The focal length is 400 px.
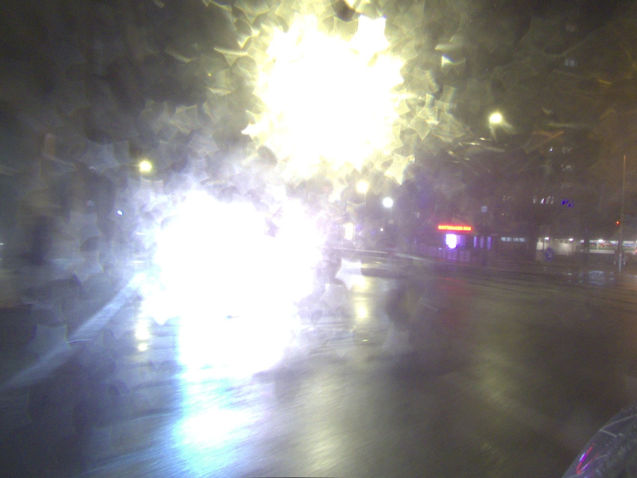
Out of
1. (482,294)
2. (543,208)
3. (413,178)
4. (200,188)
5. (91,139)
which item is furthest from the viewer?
(413,178)

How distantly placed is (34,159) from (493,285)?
12987 millimetres

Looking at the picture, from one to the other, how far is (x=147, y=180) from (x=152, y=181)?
96 centimetres

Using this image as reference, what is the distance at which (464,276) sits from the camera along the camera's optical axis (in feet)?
51.1

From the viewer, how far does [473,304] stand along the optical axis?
916 cm

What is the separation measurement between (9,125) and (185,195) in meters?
27.0

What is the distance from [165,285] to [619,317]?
10902 millimetres

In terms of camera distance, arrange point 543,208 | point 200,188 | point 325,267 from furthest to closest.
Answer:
point 543,208
point 200,188
point 325,267

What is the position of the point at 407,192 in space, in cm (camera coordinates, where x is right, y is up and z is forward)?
(1506, 757, 6826)

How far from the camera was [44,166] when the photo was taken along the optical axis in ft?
30.9

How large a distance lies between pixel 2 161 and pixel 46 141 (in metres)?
1.78

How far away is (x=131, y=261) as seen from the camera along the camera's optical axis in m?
18.9

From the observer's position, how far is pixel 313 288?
11290mm

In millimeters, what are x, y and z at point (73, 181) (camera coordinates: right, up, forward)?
(-7600, 1707, 11802)

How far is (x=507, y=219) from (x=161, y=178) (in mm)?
50662

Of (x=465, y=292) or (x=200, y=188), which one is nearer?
(x=465, y=292)

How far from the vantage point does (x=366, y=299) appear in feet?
31.7

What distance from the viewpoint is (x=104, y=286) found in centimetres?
1001

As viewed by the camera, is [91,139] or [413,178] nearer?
[91,139]

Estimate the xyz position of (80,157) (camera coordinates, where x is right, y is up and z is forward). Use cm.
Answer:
(-780, 259, 1251)

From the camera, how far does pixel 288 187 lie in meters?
75.0

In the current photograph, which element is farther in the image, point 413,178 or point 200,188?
point 413,178

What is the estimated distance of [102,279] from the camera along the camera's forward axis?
447 inches
